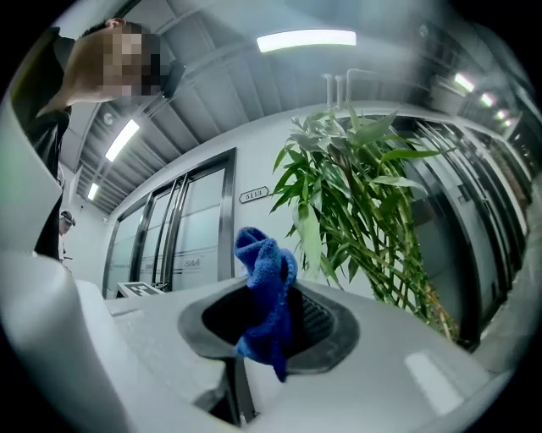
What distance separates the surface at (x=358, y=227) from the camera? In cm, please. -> 34.2 cm
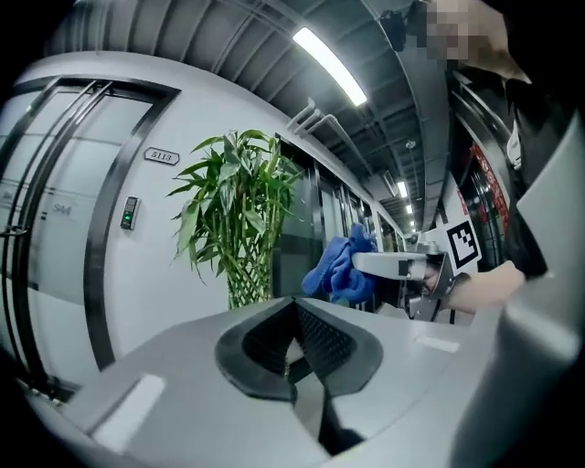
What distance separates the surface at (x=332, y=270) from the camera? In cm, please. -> 17.3 cm
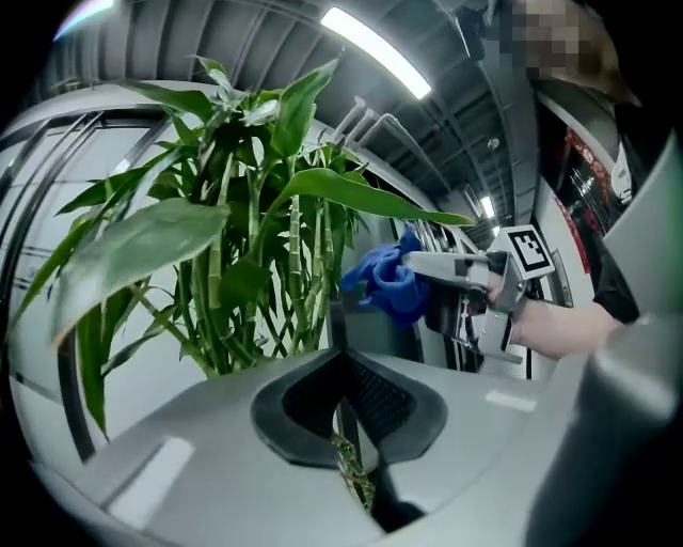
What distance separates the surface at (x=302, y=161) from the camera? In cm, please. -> 27.3 cm
